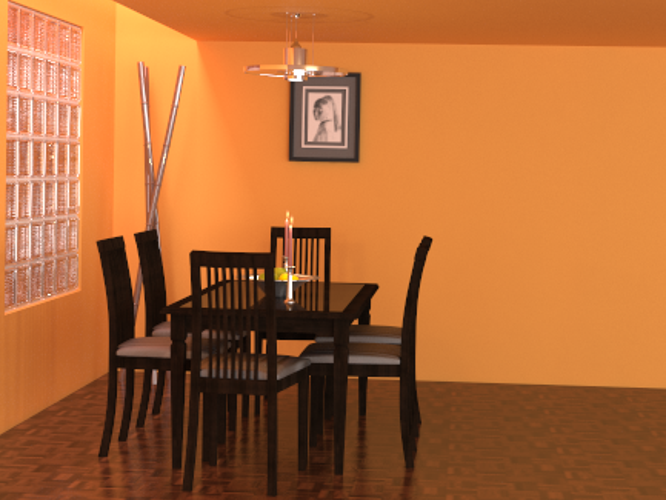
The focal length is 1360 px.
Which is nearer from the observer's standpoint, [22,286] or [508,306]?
[22,286]

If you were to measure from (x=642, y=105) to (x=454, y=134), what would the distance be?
950 millimetres

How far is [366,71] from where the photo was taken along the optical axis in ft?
22.7

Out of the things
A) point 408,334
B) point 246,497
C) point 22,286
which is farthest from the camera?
point 22,286

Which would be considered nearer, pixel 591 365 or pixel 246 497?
pixel 246 497

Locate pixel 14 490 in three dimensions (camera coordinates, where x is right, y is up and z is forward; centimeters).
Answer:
(-105, -79, 453)

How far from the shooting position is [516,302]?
691cm

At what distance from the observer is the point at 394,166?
6.93 meters

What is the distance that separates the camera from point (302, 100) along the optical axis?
6.94 m

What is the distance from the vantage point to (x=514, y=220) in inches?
271

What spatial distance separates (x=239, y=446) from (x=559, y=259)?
2.31 metres

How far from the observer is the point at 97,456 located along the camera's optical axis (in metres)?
5.07

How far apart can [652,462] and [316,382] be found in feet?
4.29

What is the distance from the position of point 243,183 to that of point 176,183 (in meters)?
0.35

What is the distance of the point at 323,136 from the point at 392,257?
28.1 inches

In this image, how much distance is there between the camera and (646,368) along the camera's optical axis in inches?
270

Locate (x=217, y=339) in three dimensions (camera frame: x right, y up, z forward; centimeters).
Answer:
(-38, -29, 454)

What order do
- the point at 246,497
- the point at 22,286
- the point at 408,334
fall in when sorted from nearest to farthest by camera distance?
the point at 246,497
the point at 408,334
the point at 22,286

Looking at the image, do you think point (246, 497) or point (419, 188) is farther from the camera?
point (419, 188)

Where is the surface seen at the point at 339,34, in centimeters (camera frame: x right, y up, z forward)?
(3, 103, 649)

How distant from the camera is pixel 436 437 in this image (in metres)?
5.52

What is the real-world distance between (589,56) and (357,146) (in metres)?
1.25

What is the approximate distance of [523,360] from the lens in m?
6.93
